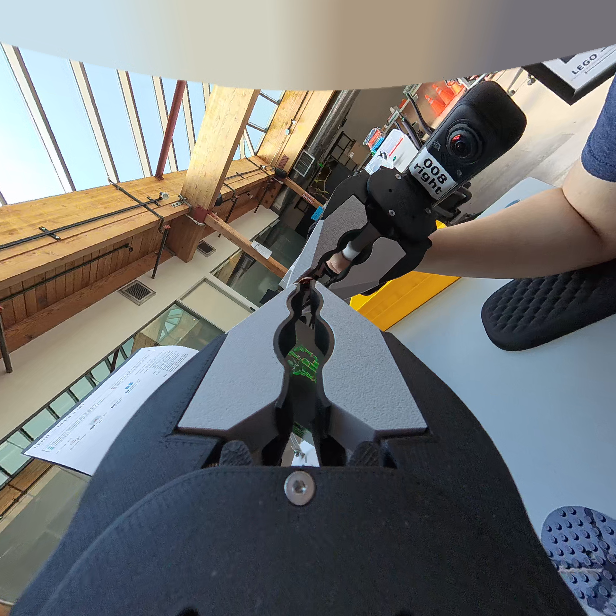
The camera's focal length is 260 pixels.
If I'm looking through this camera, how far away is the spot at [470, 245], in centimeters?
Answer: About 31.3 cm.
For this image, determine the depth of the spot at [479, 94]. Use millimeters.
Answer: 154 mm or so.
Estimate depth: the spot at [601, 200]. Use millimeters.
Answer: Around 262 mm.
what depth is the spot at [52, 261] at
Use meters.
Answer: Estimated at 2.847 m.
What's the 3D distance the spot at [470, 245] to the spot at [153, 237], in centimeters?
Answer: Close to 569.2 cm.
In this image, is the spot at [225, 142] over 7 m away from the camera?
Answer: no
